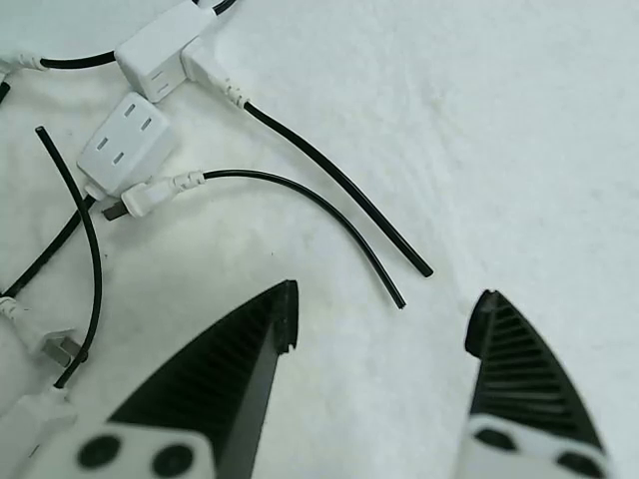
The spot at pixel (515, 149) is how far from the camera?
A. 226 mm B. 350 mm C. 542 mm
A.
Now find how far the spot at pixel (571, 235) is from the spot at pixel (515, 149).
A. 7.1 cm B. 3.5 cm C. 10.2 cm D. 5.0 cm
D.
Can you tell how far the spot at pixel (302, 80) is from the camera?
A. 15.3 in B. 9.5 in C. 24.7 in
B.
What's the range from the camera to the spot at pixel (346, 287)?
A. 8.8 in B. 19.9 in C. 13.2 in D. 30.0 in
A.
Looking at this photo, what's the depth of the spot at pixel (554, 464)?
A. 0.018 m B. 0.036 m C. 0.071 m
C.
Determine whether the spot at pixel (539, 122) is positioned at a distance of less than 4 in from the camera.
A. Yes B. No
B.
